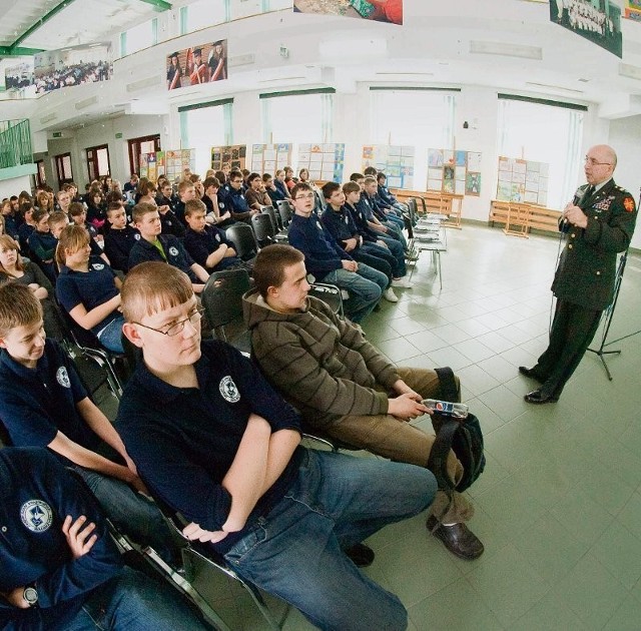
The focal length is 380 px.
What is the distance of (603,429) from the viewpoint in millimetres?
2379

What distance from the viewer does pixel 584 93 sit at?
6.83m

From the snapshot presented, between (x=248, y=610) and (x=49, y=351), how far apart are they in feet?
4.13

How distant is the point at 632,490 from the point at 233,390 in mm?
2122

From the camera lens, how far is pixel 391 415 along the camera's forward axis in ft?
5.39

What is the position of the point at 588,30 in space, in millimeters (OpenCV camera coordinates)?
(2363, -2513, 3367)

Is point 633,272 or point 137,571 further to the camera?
point 633,272

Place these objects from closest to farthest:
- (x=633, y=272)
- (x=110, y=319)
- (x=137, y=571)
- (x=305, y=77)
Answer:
1. (x=137, y=571)
2. (x=110, y=319)
3. (x=633, y=272)
4. (x=305, y=77)

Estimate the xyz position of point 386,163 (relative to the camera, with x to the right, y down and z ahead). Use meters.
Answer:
(1.59, -3.68, 9.25)

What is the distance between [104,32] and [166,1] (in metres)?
3.03

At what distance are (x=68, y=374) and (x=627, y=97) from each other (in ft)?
28.0

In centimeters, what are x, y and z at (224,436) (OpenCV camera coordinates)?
(-29, 37, 117)

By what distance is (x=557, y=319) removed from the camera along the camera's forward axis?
2662 mm

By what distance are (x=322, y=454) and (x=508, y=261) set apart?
569cm

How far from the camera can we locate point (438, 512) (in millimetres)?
1660

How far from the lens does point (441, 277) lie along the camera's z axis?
16.5 ft

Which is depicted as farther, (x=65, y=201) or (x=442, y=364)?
(x=65, y=201)

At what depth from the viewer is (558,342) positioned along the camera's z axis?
271 centimetres

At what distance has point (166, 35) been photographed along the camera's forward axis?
8734 mm

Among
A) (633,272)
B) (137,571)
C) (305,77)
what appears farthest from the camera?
(305,77)

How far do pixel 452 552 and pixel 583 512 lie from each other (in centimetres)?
73

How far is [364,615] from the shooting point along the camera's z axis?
1.04 m

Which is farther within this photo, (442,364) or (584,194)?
(442,364)
